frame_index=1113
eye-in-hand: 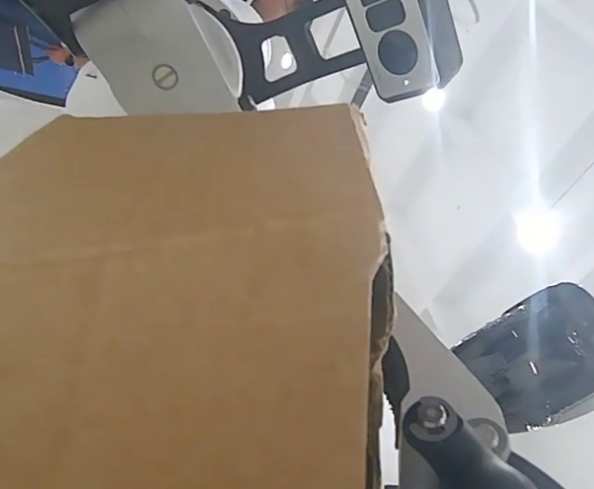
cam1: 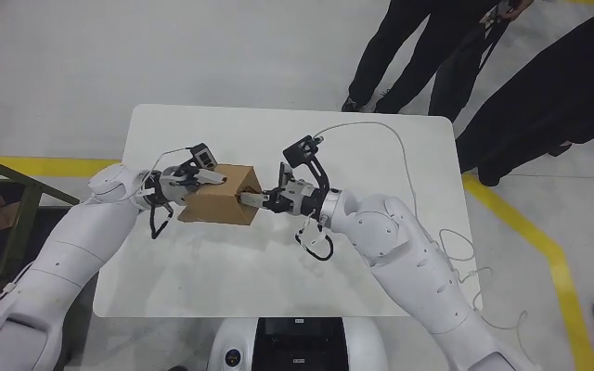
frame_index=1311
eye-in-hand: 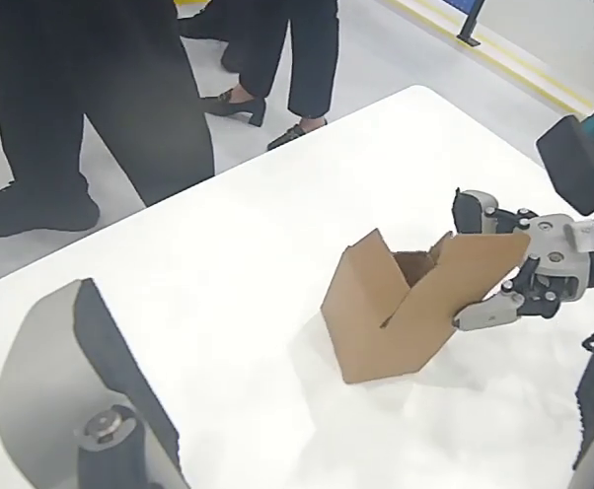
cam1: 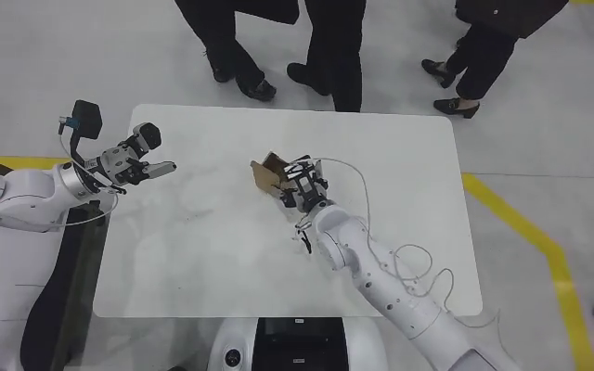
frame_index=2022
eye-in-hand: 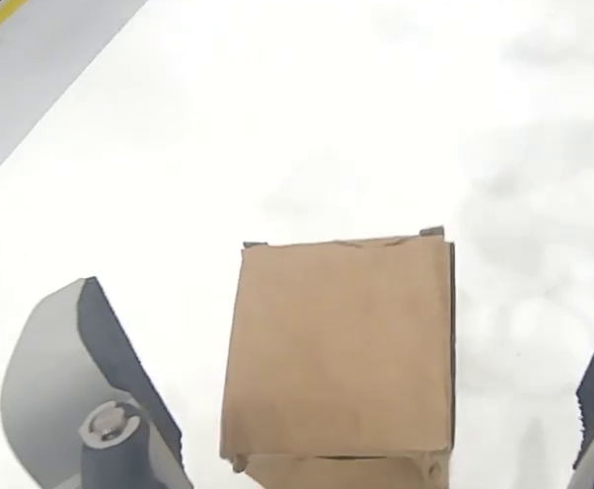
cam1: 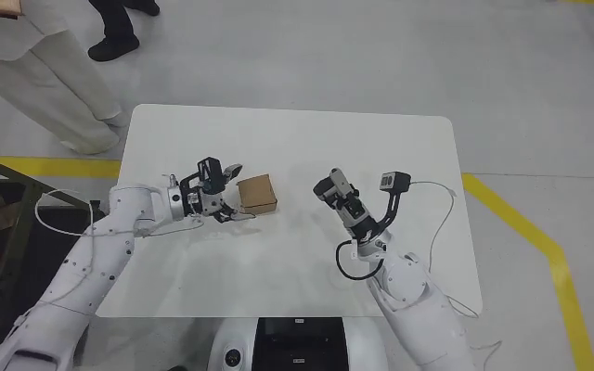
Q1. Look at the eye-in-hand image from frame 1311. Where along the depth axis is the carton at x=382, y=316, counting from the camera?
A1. Approximately 343 mm

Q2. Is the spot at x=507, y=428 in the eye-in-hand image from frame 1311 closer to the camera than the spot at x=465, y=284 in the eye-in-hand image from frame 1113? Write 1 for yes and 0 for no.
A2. 1

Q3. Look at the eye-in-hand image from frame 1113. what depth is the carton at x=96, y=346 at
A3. Approximately 72 mm

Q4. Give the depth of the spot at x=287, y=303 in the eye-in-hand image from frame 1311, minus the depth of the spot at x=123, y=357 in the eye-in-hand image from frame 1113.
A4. 365 mm

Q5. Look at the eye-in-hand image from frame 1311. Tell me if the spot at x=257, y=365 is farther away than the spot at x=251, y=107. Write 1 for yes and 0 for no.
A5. 0

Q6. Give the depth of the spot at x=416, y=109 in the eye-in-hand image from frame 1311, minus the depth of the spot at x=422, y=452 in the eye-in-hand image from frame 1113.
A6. 716 mm

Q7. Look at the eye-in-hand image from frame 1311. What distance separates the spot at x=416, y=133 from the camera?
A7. Approximately 741 mm

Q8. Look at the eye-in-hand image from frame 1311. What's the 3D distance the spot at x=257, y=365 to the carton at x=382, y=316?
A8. Approximately 111 mm

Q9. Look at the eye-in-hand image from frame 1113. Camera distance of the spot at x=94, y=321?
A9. Approximately 75 mm

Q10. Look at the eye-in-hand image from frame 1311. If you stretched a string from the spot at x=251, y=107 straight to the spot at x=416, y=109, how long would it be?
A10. Approximately 1048 mm

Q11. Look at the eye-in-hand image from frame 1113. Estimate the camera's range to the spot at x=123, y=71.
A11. Approximately 178 mm

